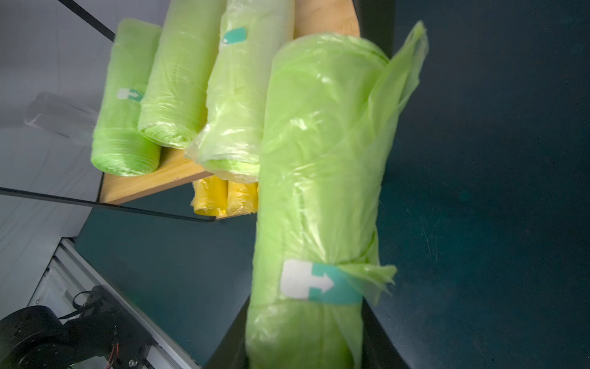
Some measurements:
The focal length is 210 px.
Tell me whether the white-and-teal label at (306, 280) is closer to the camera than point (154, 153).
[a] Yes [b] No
[a] Yes
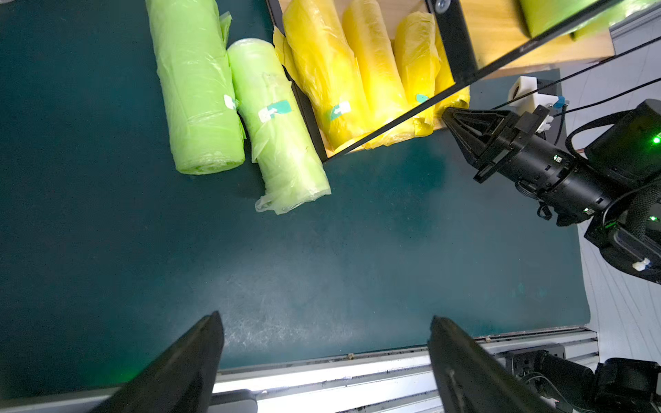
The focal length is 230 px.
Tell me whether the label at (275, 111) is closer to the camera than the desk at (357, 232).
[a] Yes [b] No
[a] Yes
